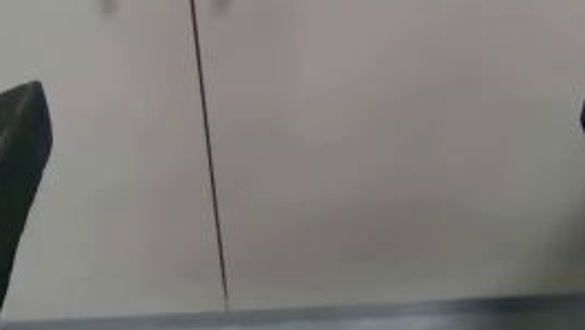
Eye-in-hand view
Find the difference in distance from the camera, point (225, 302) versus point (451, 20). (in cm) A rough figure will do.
24
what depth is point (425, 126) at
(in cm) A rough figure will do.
60
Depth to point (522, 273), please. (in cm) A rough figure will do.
78
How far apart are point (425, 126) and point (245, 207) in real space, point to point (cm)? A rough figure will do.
18
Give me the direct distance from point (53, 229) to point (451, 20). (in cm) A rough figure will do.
40
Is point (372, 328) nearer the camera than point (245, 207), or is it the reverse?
point (245, 207)
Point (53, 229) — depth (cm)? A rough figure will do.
65
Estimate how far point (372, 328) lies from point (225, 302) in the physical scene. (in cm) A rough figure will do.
22
